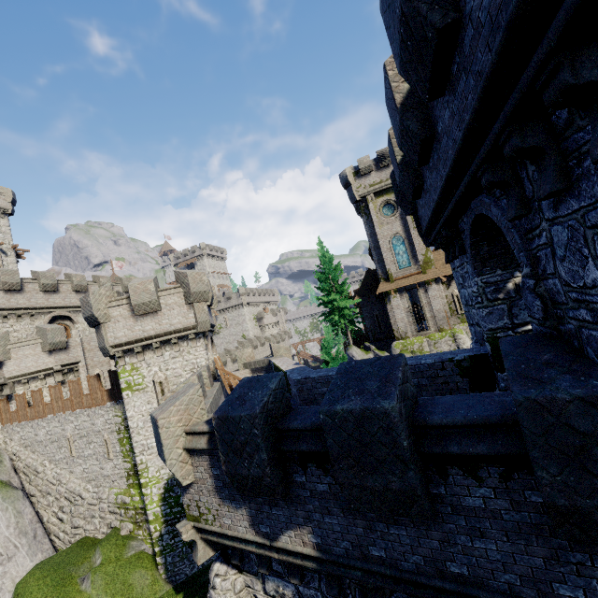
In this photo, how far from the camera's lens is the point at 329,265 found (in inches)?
1305

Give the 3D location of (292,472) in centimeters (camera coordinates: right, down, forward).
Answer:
(-12, 355, 612)

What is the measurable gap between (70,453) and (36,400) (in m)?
4.91

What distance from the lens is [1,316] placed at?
1000 inches

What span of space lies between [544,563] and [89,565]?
2261cm

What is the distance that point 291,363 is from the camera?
15609 millimetres

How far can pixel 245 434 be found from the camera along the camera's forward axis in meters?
6.13

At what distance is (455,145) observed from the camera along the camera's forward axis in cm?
471

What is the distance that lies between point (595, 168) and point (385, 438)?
13.1 feet

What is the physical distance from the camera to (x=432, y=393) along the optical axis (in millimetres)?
8461

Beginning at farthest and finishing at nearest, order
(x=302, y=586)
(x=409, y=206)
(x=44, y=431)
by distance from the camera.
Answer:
(x=44, y=431) → (x=409, y=206) → (x=302, y=586)

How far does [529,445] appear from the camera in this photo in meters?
3.57

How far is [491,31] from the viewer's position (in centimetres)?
282

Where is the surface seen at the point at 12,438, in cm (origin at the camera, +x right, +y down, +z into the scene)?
(-2221, 1083, 2319)

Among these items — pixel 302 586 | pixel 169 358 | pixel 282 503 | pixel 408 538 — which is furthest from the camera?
pixel 169 358

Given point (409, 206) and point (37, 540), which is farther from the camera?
point (37, 540)

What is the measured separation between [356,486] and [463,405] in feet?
7.15

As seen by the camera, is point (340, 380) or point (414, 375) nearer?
point (340, 380)

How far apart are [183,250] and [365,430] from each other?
82.1m

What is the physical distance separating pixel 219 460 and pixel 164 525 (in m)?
13.8

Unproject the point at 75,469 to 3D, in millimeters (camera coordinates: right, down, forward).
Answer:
(-15776, 12021, 21078)

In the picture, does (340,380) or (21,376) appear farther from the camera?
(21,376)

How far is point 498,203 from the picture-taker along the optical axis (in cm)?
493
